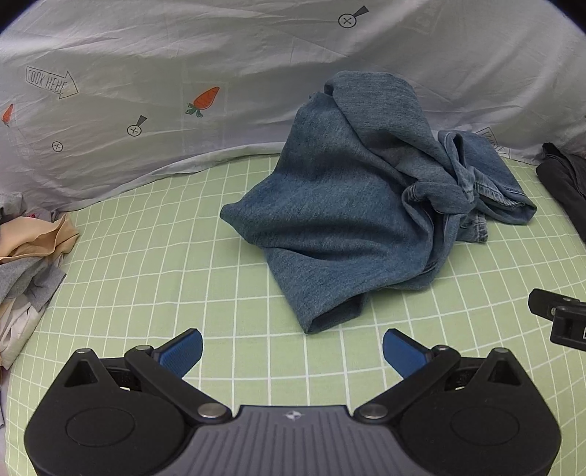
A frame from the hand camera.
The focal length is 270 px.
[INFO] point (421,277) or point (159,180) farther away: Point (159,180)
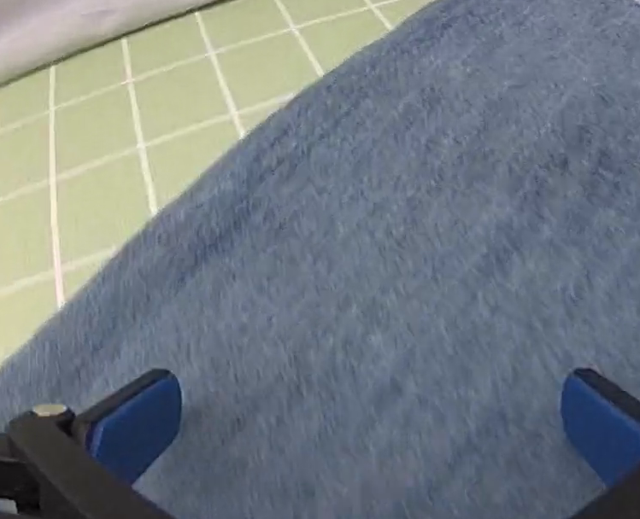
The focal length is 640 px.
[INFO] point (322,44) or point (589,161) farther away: Point (322,44)
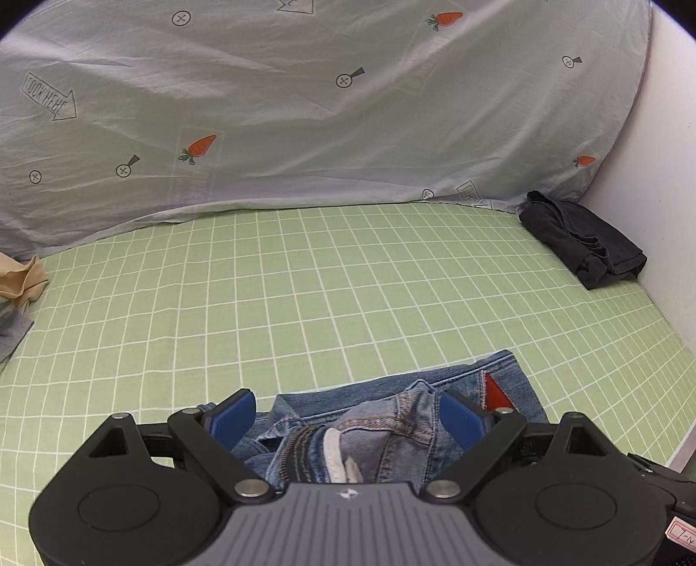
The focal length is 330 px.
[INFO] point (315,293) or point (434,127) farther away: Point (434,127)
